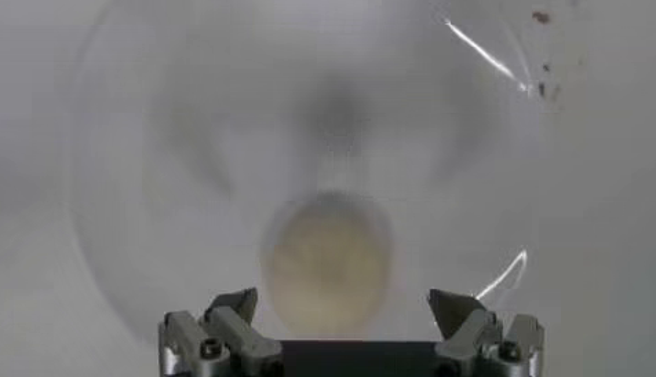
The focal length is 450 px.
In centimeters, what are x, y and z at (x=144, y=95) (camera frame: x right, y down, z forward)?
(-11.7, -5.9, 28.4)

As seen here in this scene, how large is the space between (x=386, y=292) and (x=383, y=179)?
0.08 m

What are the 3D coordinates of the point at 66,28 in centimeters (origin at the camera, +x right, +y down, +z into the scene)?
(-16.4, -10.0, 28.0)

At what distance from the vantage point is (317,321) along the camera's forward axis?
297 millimetres

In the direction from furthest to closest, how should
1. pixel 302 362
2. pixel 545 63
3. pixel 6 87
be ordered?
pixel 545 63
pixel 6 87
pixel 302 362

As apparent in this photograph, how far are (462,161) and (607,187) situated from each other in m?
0.12

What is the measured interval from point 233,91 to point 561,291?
0.890 ft

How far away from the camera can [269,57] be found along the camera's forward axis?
0.973 ft

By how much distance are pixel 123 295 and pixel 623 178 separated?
36.2 centimetres

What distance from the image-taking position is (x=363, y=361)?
15.4 cm

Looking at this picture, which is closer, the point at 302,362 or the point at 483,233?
the point at 302,362

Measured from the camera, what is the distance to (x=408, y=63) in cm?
31.2

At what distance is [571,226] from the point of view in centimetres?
33.0

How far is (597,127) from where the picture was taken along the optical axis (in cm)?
33.6

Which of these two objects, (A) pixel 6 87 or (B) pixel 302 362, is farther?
(A) pixel 6 87

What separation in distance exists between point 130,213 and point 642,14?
40.0cm

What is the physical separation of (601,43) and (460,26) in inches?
4.48

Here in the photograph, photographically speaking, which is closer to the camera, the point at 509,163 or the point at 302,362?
the point at 302,362

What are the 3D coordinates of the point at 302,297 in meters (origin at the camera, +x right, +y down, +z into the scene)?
(-0.017, 0.072, 0.296)

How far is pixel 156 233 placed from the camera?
11.12 inches

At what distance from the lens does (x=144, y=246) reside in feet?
0.92

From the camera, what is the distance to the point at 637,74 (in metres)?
0.34

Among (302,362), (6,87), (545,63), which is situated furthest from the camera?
(545,63)
